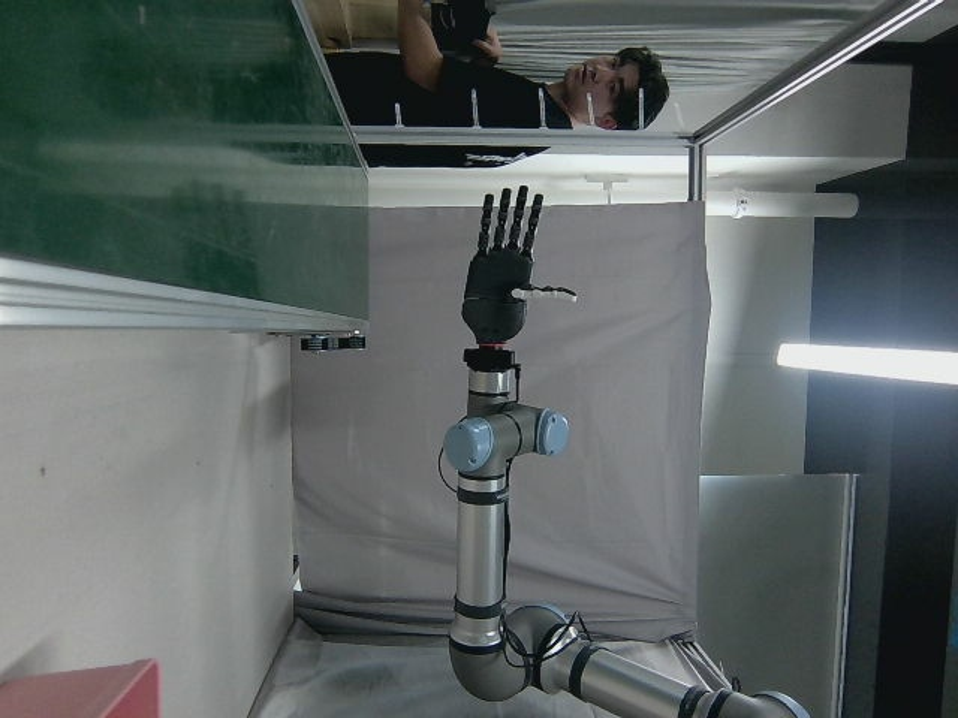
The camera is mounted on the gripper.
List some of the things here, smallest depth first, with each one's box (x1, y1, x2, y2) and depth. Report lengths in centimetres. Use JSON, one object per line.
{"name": "white panel", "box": [0, 329, 292, 718], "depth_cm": 76.9}
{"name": "grey curtain", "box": [292, 203, 710, 640], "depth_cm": 159.4}

